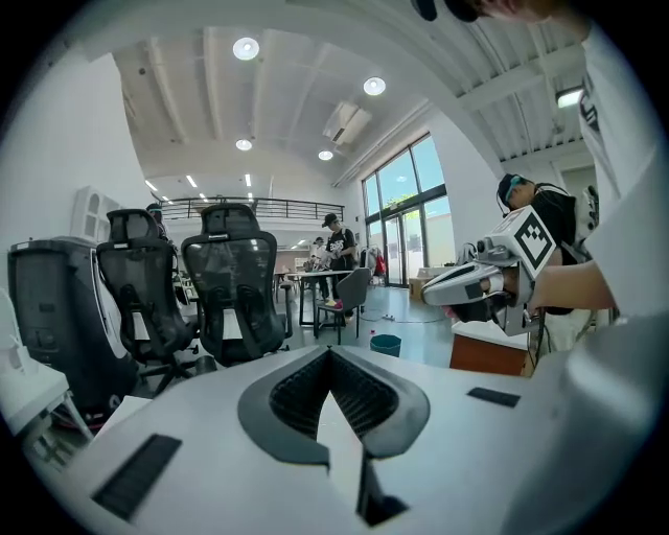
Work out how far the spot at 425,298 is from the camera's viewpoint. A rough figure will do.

Roughly 18 cm

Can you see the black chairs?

Yes

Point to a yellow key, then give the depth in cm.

No yellow key in view

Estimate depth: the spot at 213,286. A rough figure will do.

Roughly 71 cm

